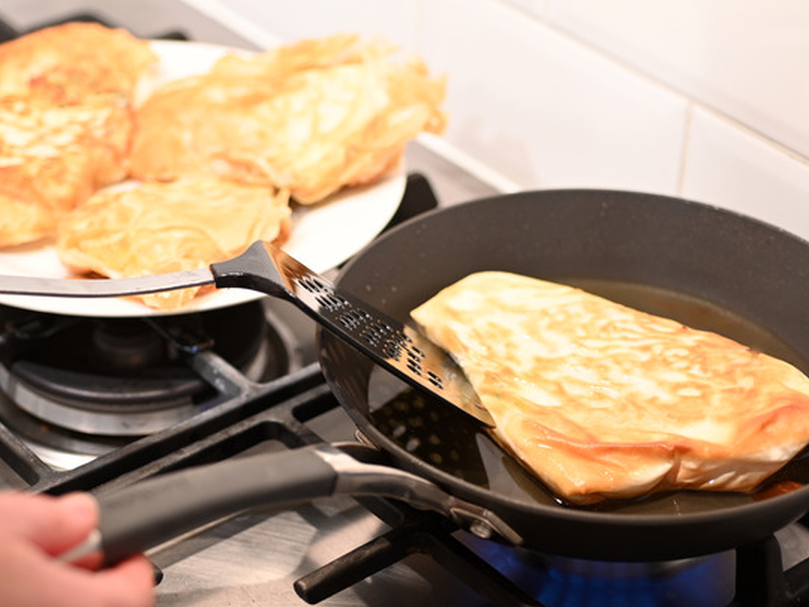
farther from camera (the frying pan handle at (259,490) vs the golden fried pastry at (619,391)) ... golden fried pastry
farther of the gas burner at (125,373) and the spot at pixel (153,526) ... gas burner at (125,373)
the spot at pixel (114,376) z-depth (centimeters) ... 94.5
